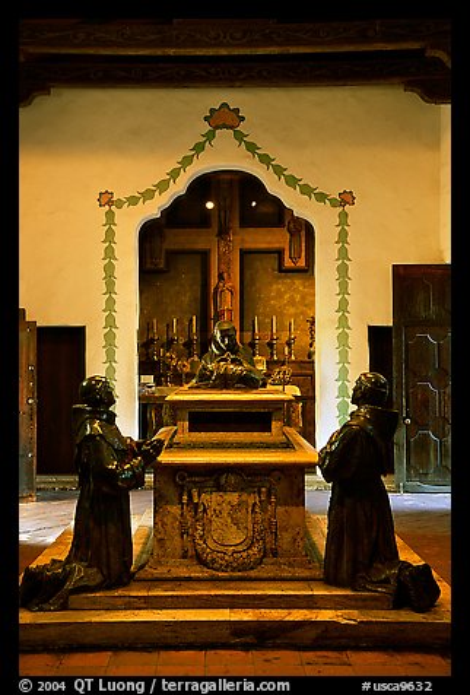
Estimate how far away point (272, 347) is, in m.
9.672
